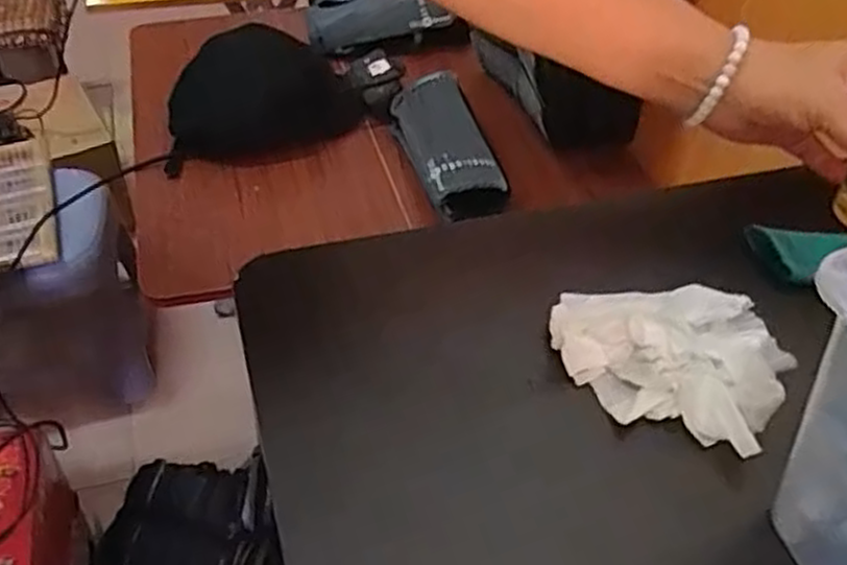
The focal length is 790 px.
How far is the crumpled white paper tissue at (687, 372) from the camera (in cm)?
41.3
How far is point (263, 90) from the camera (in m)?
0.882
